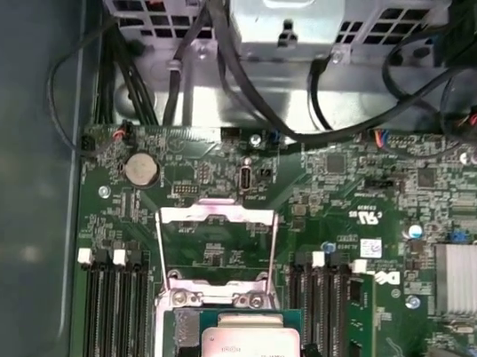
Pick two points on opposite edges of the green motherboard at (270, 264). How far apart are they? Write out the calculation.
True span ≈ 22.3 cm
Edge pixels: (79, 261), (455, 267)
Span in pixels = √((455 - 79)² + (267 - 261)²) = 376 px
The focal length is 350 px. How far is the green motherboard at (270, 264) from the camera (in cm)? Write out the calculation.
Depth = focal length · true span / span in pixels = 350 · 22.3 / 376 = 20.8 cm
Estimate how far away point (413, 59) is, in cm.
24.6
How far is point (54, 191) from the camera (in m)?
0.198
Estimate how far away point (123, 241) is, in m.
0.220
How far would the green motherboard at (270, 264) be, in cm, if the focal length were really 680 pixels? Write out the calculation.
Depth = focal length · true span / span in pixels = 680 · 22.3 / 376 = 40.3 cm
